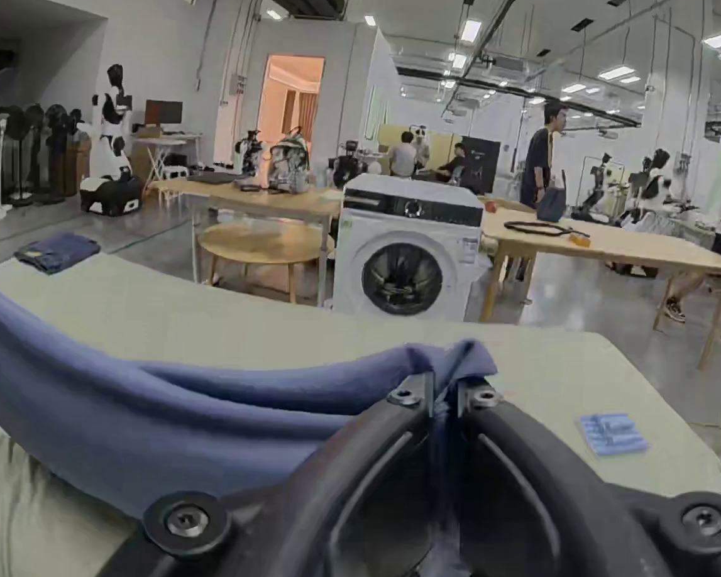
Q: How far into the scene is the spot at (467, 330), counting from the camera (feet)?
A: 3.3 feet
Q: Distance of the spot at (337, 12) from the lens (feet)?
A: 16.6 feet
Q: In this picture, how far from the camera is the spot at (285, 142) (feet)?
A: 5.6 feet
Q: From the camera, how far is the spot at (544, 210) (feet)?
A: 6.0 feet
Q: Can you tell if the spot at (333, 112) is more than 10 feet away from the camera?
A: yes
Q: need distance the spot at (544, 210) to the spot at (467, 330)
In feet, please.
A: 4.1 feet
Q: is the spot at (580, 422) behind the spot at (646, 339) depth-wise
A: no
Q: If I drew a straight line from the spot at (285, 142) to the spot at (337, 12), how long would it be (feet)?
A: 17.3 feet
